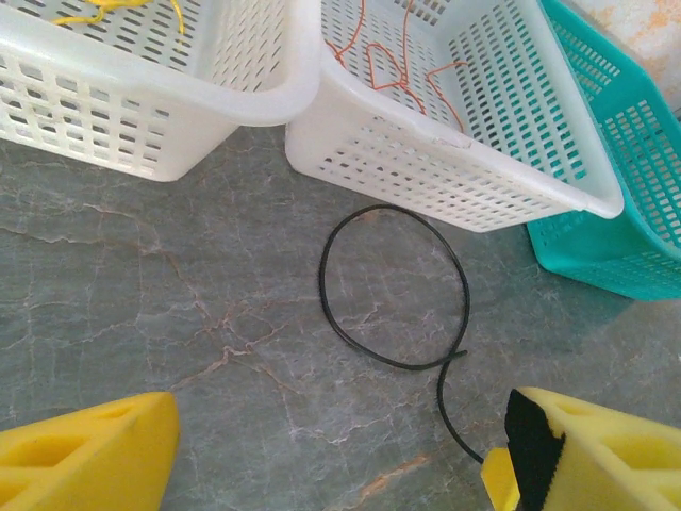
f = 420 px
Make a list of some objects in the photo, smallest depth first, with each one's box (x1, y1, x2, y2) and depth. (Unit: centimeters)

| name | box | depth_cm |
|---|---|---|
| white plastic basket | [0, 0, 321, 181] | 13.0 |
| teal plastic basket | [528, 0, 681, 300] | 32.3 |
| white plastic basket | [286, 0, 624, 232] | 38.8 |

